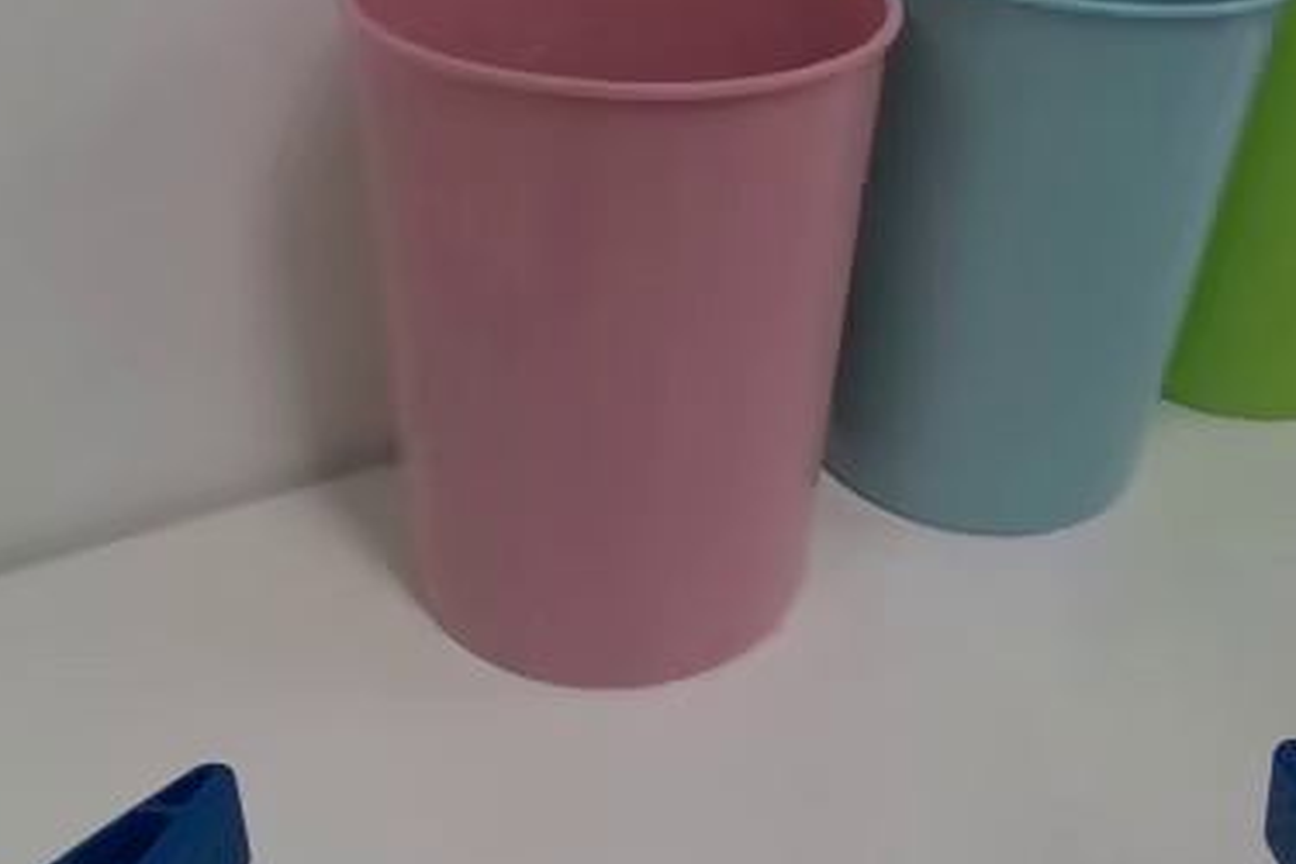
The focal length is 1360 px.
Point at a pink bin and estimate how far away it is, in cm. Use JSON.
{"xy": [620, 222], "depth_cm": 36.8}
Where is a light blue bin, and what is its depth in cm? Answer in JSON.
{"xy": [1059, 122], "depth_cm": 45.4}
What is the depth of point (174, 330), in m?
0.487
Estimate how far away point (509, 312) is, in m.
0.390
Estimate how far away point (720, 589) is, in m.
0.466
